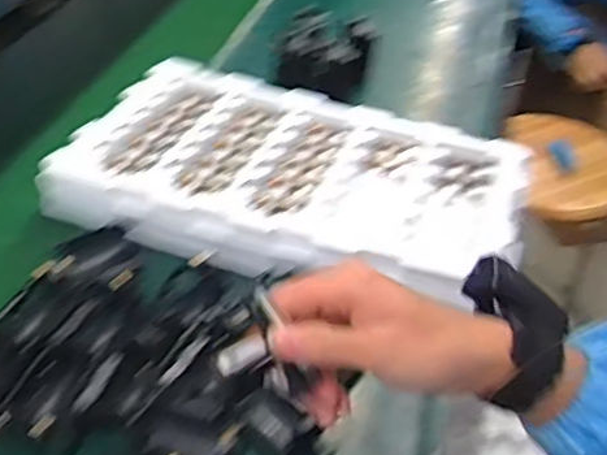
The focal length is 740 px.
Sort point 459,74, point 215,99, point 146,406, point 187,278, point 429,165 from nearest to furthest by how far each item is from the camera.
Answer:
point 146,406
point 187,278
point 429,165
point 215,99
point 459,74

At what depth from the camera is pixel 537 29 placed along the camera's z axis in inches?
62.47

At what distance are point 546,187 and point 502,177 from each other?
1.827 ft

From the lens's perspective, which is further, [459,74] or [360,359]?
[459,74]

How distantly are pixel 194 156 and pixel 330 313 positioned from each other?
0.35m

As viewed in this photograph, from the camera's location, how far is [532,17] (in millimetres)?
1569

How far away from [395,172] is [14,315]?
37.6cm

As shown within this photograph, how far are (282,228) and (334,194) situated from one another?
2.77 inches

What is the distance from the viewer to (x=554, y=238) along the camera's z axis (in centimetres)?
168.5

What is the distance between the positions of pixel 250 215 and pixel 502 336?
0.957 ft

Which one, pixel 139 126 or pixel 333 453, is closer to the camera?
pixel 333 453

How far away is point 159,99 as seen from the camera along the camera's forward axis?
2.697ft

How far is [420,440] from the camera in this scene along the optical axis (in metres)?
0.53

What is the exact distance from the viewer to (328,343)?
0.41m

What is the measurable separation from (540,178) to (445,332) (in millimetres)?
899

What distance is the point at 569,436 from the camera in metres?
0.43

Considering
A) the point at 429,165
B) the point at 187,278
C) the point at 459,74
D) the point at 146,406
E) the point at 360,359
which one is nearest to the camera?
the point at 360,359

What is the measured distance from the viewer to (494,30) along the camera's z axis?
102.8 cm

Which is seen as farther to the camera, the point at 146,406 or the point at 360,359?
the point at 146,406

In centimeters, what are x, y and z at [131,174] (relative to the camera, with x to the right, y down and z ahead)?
(-16.0, -4.9, 69.4)

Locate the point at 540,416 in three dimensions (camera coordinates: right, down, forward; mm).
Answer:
(143, 115, 447)

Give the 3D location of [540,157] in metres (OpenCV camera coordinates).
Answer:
(0.407, -0.120, 1.259)

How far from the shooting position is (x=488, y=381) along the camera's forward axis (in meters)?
0.44
